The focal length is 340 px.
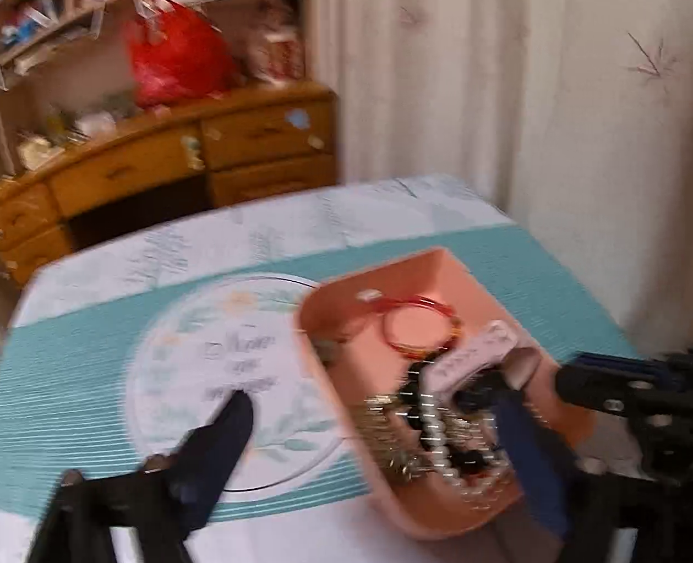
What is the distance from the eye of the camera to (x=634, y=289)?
22.9 cm

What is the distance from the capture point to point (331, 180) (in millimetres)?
941

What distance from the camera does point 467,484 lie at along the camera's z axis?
0.15 metres

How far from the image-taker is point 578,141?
0.25 metres

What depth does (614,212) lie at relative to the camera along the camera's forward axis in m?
0.23

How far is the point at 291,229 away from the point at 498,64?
32.9 centimetres

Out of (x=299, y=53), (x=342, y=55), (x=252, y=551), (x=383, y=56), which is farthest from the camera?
(x=299, y=53)

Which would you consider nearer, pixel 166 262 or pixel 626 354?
pixel 626 354

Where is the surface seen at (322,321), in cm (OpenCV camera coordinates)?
(-1.8, 2.8, 24.3)

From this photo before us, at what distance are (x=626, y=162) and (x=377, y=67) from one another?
0.44m

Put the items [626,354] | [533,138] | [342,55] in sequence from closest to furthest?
[626,354] → [533,138] → [342,55]

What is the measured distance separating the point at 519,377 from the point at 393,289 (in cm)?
11.6

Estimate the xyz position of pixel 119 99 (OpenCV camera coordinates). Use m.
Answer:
(-0.907, -0.731, 0.975)

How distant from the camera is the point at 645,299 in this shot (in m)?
0.22

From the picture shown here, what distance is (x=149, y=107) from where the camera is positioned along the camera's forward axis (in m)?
0.83

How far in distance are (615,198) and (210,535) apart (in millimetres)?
401

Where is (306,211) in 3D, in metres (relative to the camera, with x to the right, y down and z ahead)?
(-0.048, -0.085, 0.405)

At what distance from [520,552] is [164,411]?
25.0cm

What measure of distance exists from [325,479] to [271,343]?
0.374ft

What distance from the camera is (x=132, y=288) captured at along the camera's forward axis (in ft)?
1.02

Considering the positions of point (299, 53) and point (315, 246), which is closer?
point (315, 246)

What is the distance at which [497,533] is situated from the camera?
137 millimetres

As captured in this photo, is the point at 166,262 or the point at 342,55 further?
the point at 342,55
